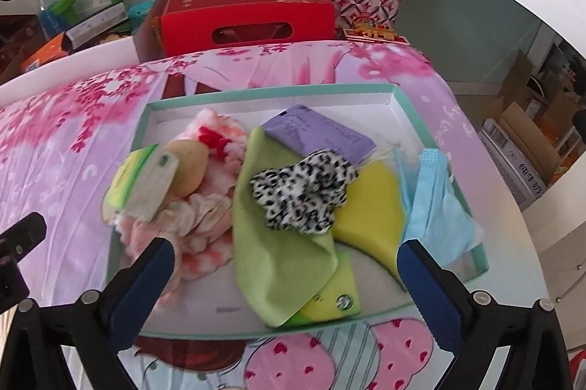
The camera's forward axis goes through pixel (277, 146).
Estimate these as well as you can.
In the camera's frame, with x right, y up, z backward, what is the (x, y, z) position of the yellow sponge in cm?
(6.4, -3.9, -18.6)

Identify the leopard-print scrunchie and give its position relative to the camera as x, y, z in cm, using the axes x right, y up, z backward.
(1.3, -2.0, -16.4)

How is the green tissue pack positioned relative to the camera? Give its x, y, z in cm, where the axes are x right, y up, z backward.
(-8.5, -1.2, -14.3)

Taking the camera as the origin, where is the purple pouch? Express it as x, y, z in cm along x right, y up, z backward.
(3.2, 2.6, -24.4)

Where is the blue face mask located with respect to the camera? Answer as x, y, z in cm, with axes x right, y up, z backward.
(9.6, -3.0, -15.4)

